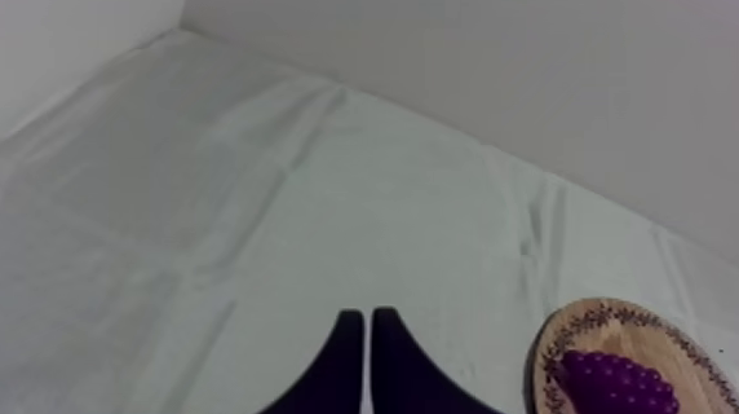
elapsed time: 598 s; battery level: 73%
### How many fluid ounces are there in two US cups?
16 fluid ounces

### The grapes located at (x=620, y=392) — depth? Tell me briefly.
Close to 335 mm.

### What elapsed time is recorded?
598 s

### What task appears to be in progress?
Possibly reaching for or placing an object

### Give the depth of the spot at (x=552, y=375) relative to the camera. Answer in a sentence.
I'd say 371 mm.

### Please report the distance between the lens and the board located at (x=698, y=353). Tell me briefly.
About 455 mm from the camera.

### Kindly provide the distance between the grapes located at (x=620, y=392) and the spot at (x=641, y=69). Tell me briefly.
Around 455 mm, point to point.

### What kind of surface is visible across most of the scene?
The surface is covered with a pale, creased sheet that meets a plain light wall.

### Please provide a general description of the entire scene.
The view shows a wrinkled, pale covering bordered by plain light walls, with two dark gripper fingers at the bottom edge. In the lower right corner, a round wooden board with a dark decorative border holds a purple, bumpy object resembling a bunch of grapes.

